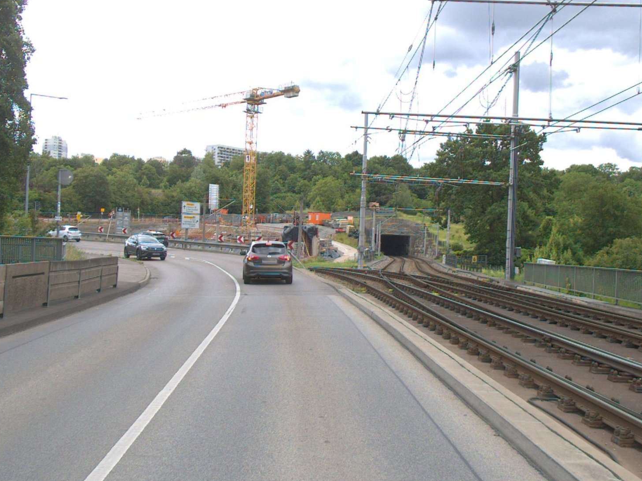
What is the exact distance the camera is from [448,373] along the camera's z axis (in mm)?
8118

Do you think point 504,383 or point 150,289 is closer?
point 504,383

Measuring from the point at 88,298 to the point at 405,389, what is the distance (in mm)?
10432

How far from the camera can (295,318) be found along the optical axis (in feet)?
47.0

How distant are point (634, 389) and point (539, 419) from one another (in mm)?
3318

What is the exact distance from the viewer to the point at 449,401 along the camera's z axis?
23.1 ft

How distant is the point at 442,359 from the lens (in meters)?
8.74

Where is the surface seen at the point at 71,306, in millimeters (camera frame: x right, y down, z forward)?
(-4996, 1251, 14134)

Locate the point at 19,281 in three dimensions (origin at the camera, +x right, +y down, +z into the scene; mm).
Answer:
(-5113, 664, 11974)

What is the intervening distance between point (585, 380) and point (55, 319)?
8960 millimetres

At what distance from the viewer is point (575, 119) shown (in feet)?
64.1

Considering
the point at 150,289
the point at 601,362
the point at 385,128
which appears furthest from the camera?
the point at 385,128

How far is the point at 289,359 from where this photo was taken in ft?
30.5

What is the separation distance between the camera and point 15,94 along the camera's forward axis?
1050 inches

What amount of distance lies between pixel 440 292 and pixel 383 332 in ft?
38.4

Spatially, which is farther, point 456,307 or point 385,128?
point 385,128

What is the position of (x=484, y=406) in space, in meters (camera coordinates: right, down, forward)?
(1.50, 1.45, 6.55)

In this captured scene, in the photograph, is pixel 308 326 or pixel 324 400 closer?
pixel 324 400

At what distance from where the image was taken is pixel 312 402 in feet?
22.7

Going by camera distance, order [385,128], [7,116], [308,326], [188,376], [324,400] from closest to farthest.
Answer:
[324,400] < [188,376] < [308,326] < [7,116] < [385,128]

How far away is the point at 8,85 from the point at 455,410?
77.3 ft

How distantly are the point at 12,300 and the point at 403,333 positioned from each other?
254 inches

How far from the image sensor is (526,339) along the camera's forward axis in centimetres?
1248
